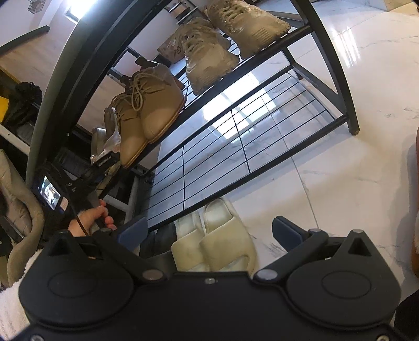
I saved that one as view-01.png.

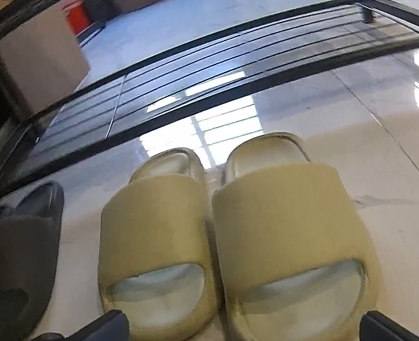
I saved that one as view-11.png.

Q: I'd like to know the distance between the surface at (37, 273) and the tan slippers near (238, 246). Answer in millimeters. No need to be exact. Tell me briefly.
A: Just about 219mm.
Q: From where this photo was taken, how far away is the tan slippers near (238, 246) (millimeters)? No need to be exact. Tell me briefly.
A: Roughly 224mm.
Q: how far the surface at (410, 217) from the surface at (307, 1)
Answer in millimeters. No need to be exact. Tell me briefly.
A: The distance is about 901mm.
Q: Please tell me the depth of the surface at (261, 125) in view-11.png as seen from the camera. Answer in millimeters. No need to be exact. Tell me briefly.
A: Looks like 425mm.
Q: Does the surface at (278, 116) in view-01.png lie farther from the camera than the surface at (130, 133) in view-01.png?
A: Yes.
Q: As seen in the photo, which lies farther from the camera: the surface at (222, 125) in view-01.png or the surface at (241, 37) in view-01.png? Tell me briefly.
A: The surface at (222, 125) in view-01.png.
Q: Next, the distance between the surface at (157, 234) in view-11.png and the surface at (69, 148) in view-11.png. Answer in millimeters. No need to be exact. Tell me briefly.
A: approx 423mm
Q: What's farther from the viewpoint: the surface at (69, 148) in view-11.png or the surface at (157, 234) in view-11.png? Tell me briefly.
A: The surface at (69, 148) in view-11.png is farther.
